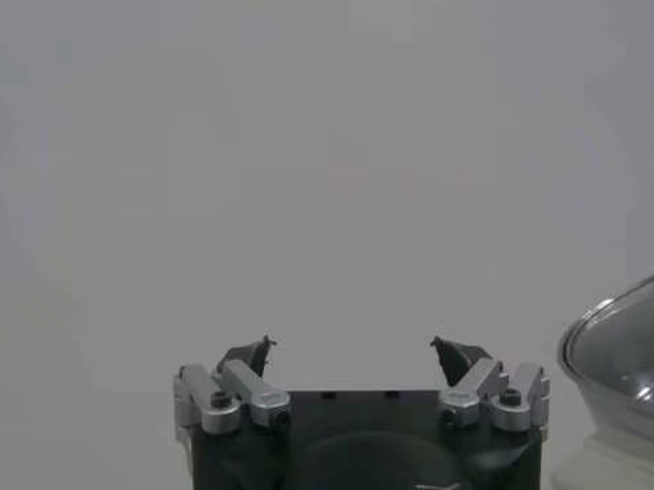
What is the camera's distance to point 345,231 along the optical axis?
50.1cm

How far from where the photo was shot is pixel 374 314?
0.50m

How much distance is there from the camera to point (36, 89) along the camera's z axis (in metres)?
0.47

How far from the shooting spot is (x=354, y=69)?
0.51m

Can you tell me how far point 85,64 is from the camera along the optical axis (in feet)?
1.57

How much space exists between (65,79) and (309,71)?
0.27m

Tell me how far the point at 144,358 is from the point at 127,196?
0.18m

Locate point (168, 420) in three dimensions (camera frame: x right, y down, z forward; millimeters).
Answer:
(-171, 189, 472)

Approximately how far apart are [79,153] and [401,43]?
0.39m

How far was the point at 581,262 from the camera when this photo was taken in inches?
20.53

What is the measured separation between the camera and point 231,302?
0.48 m

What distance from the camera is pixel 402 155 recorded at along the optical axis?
0.51 meters

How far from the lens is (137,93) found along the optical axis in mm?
484

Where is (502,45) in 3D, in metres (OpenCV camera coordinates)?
(0.214, -0.242, 0.528)

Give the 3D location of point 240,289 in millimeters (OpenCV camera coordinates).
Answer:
(-96, 49, 487)

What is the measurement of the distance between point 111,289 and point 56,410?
14.2 cm

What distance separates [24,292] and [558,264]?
1.982 feet

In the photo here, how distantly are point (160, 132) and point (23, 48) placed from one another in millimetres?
167
